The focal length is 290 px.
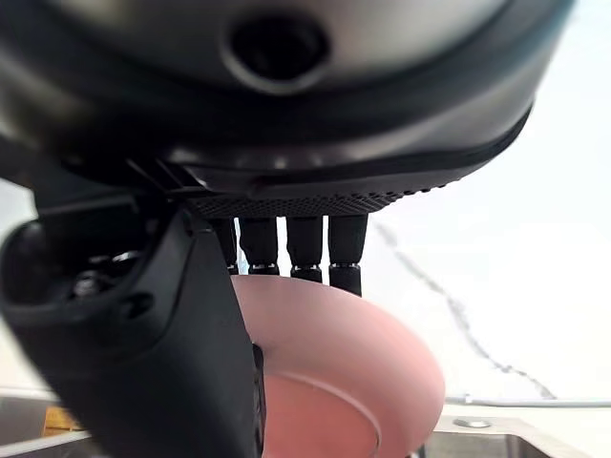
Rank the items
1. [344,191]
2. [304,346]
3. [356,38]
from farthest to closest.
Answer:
[304,346] → [344,191] → [356,38]

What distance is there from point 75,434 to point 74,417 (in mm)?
241

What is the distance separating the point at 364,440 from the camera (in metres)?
0.12

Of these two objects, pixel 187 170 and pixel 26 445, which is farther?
pixel 26 445

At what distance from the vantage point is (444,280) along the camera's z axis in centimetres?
41.5

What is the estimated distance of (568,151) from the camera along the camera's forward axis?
39.0 cm

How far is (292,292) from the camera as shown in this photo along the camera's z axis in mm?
105

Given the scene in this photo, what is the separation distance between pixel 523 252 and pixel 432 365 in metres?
0.36

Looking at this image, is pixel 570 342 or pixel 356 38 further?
pixel 570 342

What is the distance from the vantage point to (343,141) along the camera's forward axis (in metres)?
0.05

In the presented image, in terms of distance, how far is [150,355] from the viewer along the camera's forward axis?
4.8 cm

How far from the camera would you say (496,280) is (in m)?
0.39

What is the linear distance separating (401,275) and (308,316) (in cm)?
36.6

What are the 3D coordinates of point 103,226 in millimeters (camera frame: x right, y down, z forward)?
(-35, -2, 50)

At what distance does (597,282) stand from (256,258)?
441 millimetres

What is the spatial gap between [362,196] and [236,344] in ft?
0.17

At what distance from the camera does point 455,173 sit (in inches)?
2.73

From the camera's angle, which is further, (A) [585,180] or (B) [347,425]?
(A) [585,180]

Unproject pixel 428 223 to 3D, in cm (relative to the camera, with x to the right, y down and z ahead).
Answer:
(18.8, -2.4, 44.0)

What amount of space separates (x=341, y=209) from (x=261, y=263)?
2.18 inches

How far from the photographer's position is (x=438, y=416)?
0.12 m

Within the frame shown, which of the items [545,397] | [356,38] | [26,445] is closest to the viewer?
[356,38]

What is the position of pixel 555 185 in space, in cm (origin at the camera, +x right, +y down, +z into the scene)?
(33.8, -7.3, 38.9)
